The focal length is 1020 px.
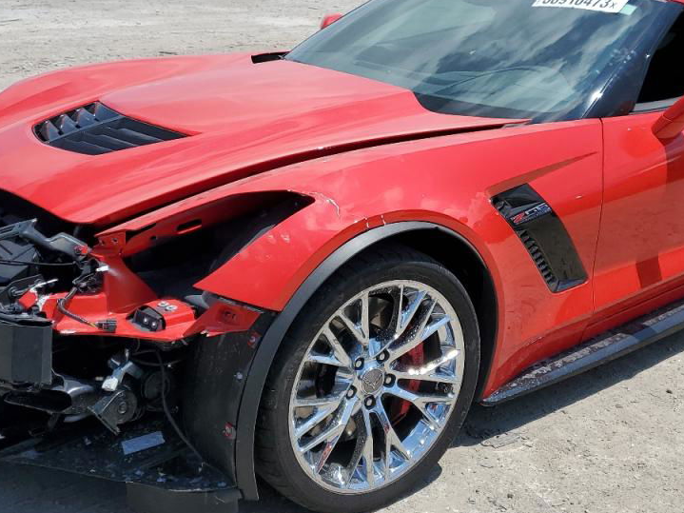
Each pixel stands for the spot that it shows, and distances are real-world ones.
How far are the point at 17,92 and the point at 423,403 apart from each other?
2.16 metres

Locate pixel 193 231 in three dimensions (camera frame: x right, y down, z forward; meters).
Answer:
(-0.41, -0.07, 2.84)

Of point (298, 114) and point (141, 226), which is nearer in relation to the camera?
point (141, 226)

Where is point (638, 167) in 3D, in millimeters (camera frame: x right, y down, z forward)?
(1041, -313, 3515)

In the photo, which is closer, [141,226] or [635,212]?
[141,226]

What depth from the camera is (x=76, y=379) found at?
270 centimetres

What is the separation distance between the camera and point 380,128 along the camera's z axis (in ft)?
10.6

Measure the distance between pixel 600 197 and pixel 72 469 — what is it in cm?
187

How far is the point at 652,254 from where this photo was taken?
3.68 meters

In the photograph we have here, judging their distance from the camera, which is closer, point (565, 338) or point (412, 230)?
point (412, 230)

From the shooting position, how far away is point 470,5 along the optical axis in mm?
4162

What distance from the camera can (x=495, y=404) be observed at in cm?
338

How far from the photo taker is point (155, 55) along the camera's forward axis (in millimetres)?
10634

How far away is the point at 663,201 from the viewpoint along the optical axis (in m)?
3.63

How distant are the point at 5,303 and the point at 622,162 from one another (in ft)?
6.72

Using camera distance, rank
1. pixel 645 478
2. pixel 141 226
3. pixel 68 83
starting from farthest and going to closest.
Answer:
pixel 68 83, pixel 645 478, pixel 141 226

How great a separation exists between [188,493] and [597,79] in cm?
201

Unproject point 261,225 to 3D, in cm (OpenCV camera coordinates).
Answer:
(-22, -9, 280)

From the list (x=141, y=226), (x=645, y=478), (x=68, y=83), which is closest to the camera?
(x=141, y=226)

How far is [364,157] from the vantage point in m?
2.99

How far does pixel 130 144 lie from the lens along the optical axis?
3.24 metres

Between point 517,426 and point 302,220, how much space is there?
4.41 ft

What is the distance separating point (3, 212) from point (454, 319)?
1.41m
